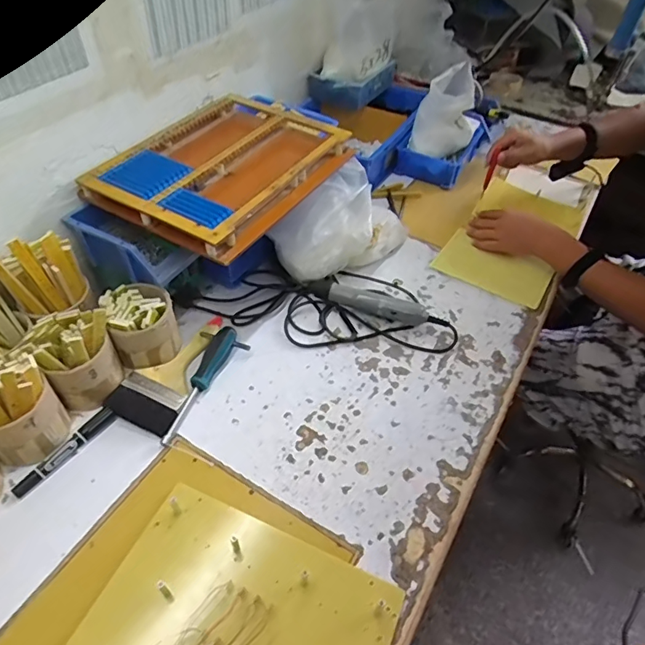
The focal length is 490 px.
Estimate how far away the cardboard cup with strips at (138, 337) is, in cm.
71.3
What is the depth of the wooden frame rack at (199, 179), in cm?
78.3
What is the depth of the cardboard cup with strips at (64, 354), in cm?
66.3
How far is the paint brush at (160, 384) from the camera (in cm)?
72.6
